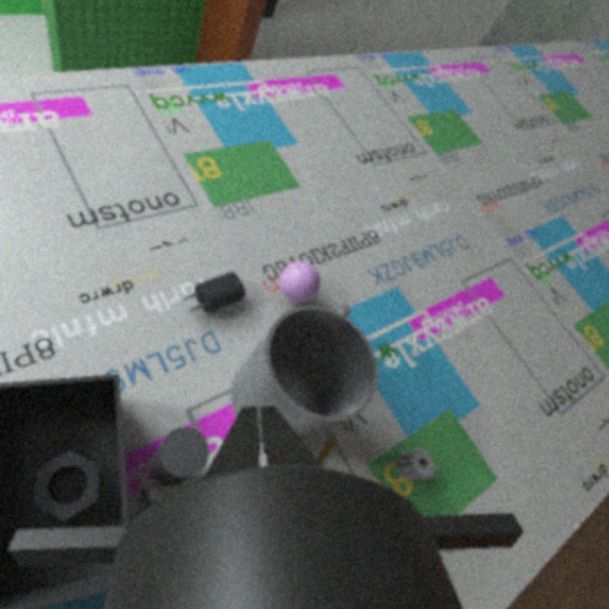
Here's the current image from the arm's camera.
the mug at (309,369) depth from viewpoint:
367 mm.
the gear at (415,465) depth from viewpoint:
351 mm.
camera depth of the ball at (300,281):
380 mm.
